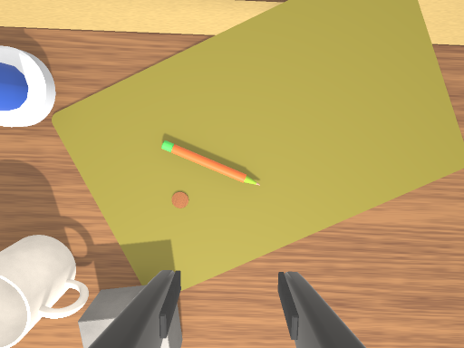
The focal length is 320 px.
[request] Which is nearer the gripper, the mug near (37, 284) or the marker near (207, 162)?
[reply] The marker.
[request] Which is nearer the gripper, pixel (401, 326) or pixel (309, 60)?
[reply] Pixel (309, 60).
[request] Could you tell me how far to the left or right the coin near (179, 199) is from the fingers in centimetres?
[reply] 6.5 centimeters to the left.
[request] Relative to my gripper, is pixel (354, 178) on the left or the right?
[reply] Right.
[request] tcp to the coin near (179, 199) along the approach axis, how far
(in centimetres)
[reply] Approx. 27.0 centimeters.
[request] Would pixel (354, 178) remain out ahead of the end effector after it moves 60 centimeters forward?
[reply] No.
